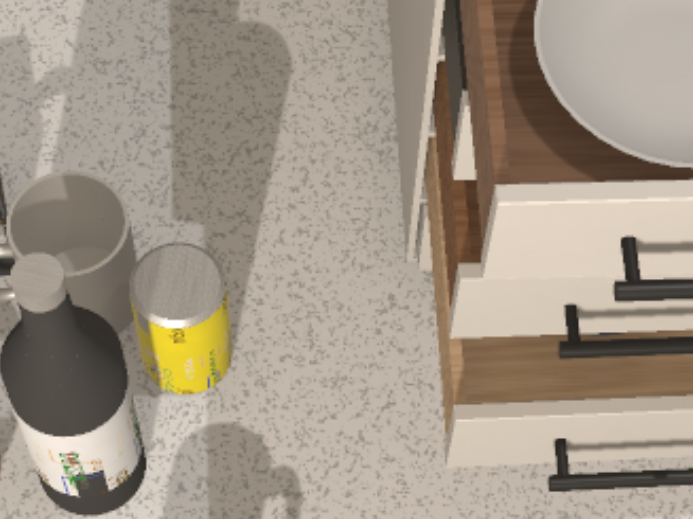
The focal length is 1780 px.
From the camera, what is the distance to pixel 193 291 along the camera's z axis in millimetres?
1236

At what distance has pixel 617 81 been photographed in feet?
3.329

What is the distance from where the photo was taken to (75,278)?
1.254m

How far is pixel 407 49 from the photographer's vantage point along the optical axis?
1306 millimetres

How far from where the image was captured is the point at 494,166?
0.914 metres

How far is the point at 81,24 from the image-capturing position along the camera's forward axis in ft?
4.862

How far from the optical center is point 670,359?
1243 millimetres

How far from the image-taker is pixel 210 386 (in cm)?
132.8

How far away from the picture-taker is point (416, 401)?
133.3cm
